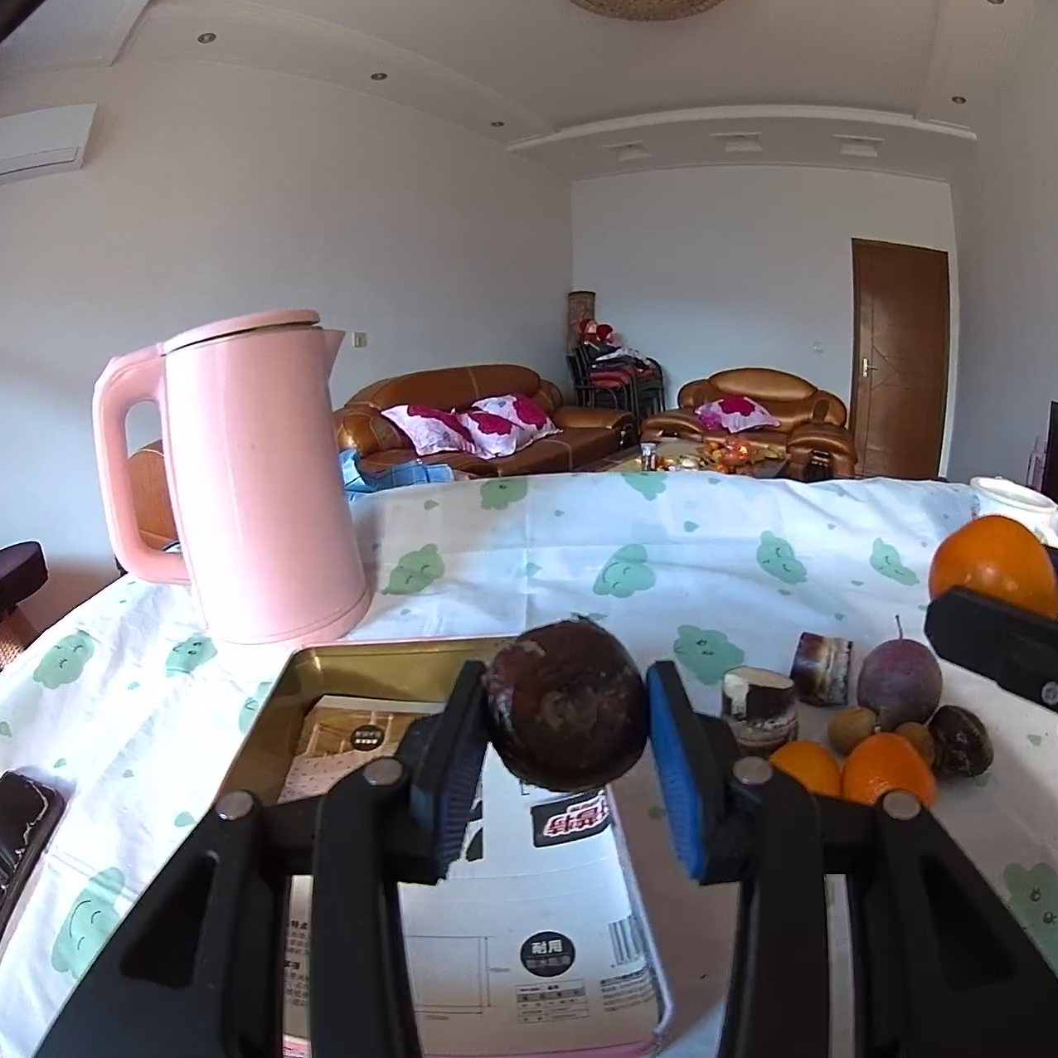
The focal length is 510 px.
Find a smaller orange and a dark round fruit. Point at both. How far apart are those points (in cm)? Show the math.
Smaller orange: at (806, 760), depth ≈ 18.0 cm
Dark round fruit: at (566, 696), depth ≈ 10.1 cm
Gap across the image ≈ 11.4 cm
Depth gap = 18.0 − 10.1 = 7.9 cm
Distance = √(gap across the image² + depth gap²) = √(11.4² + 7.9²) = 13.9 cm
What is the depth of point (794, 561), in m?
0.429
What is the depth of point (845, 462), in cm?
294.9
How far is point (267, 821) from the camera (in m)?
0.064
